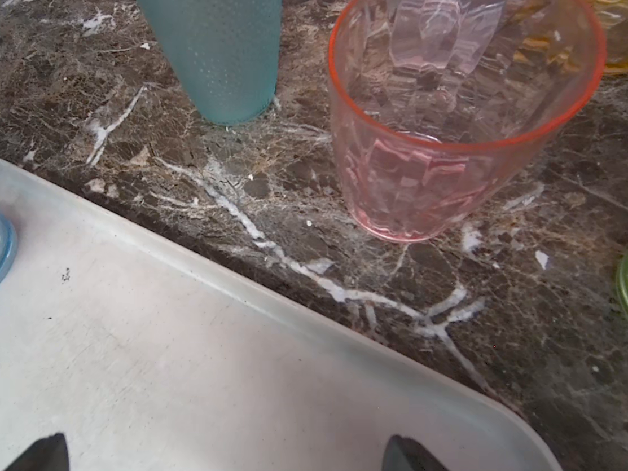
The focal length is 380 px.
[request] How far away from the viewer does the surface at column 352, row 261 sit?
[reply] approx. 21.2 cm
[request] From where this photo was taken, how far away is the surface at column 438, row 172?
[reply] approx. 14.3 cm
[request] Give me the range from the camera to the surface at column 383, row 217.
[reply] approx. 19.1 cm
[request] What distance separates the surface at column 457, row 83 from the camera?
[reply] approx. 20.2 cm
[request] What's the z-distance of the surface at column 380, row 223 from the camera?
[reply] approx. 19.9 cm
[request] The surface at column 380, row 223 is how far from the surface at column 465, row 8?
[reply] approx. 8.8 cm
